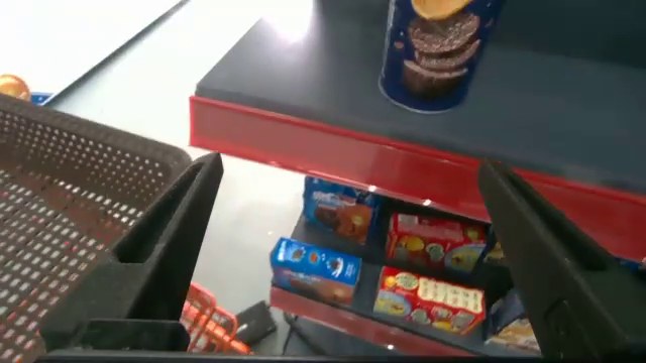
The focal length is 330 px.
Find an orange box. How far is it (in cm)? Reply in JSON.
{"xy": [440, 304], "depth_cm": 47.4}
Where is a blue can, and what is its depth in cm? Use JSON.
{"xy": [438, 33], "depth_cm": 19.8}
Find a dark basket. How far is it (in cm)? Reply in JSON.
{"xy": [86, 174], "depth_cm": 33.7}
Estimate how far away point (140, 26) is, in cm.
186.9
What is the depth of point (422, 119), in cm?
23.5
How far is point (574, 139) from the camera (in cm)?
22.1
